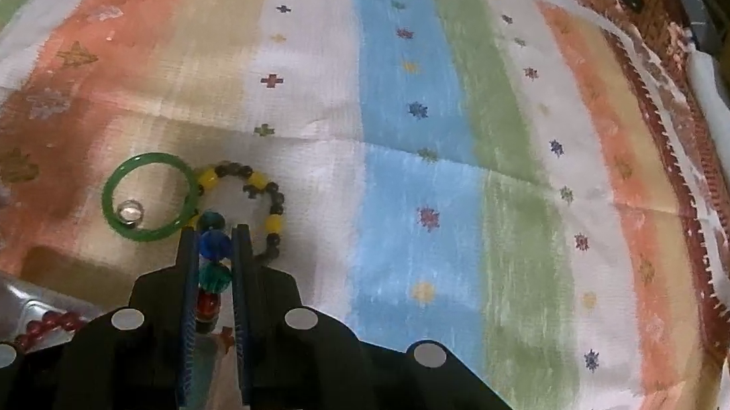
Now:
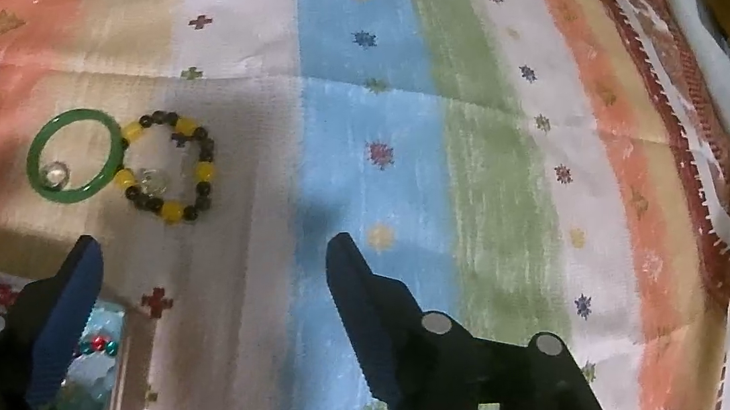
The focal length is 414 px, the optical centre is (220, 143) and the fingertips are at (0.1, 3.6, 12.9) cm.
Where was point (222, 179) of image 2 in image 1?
[289, 232]
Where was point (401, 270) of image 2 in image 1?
[440, 322]
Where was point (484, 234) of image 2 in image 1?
[510, 293]
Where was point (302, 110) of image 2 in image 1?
[364, 175]
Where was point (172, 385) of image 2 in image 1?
out of view
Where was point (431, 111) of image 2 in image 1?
[472, 181]
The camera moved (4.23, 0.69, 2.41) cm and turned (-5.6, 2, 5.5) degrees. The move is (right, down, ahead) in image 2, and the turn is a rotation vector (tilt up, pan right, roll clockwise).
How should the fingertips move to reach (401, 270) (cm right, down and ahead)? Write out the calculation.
Same point in image 1: (440, 322)
Lens distortion: too large to triangulate
Depth ≈ 23.5 cm
Right of the camera ≈ 11.4 cm
Down from the camera ≈ 8.1 cm
Offset = (right, down, depth) − fingertips = (11.4, 8.1, 23.5) − (0.1, 3.6, 12.9) = (11.3, 4.5, 10.6) cm
Between the fingers? no
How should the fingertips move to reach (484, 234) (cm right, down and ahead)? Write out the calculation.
Same point in image 1: (510, 293)
Lens distortion: too large to triangulate
Depth ≈ 24.5 cm
Right of the camera ≈ 18.7 cm
Down from the camera ≈ 6.5 cm
Offset = (right, down, depth) − fingertips = (18.7, 6.5, 24.5) − (0.1, 3.6, 12.9) = (18.6, 2.9, 11.6) cm
Between the fingers? no
